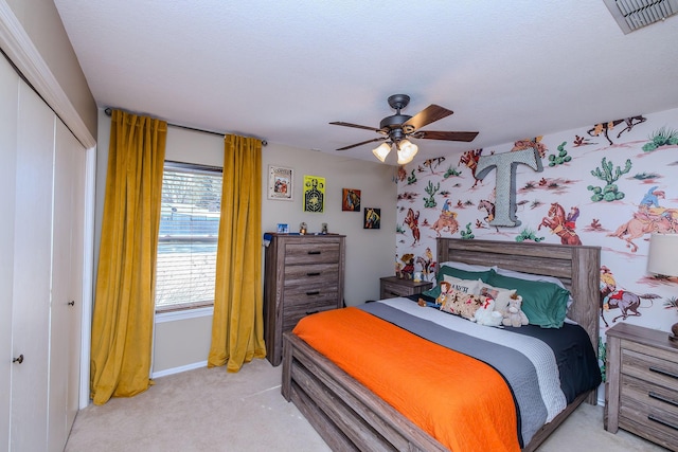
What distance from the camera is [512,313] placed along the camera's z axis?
2.43 meters

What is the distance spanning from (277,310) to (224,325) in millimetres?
545

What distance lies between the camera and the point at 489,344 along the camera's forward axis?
77.7 inches

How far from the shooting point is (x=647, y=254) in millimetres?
2336

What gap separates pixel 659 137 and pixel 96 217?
4.63 m

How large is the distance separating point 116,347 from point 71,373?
0.41 metres

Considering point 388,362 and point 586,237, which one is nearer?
point 388,362

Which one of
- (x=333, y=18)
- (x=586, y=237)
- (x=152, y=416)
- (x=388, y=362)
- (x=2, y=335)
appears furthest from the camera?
(x=586, y=237)

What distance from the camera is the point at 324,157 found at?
12.5 ft

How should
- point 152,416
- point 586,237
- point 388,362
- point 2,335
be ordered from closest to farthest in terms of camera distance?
1. point 2,335
2. point 388,362
3. point 152,416
4. point 586,237

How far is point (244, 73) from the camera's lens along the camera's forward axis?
186cm

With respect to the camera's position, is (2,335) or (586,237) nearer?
(2,335)

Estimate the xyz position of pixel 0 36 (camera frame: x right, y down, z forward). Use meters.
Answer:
(-1.04, -0.59, 0.91)

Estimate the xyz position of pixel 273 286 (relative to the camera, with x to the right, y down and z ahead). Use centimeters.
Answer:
(-69, 64, 310)

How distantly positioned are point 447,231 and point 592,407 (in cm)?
212

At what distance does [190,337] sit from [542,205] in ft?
12.5

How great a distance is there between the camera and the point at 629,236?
2445mm

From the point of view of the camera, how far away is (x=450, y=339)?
2.05m

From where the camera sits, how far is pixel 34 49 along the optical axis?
1084mm

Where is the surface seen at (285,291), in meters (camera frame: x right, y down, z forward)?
(-0.57, 0.70, 3.12)

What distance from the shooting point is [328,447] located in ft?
6.48

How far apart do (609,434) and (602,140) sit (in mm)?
2347

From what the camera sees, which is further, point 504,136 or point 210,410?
point 504,136
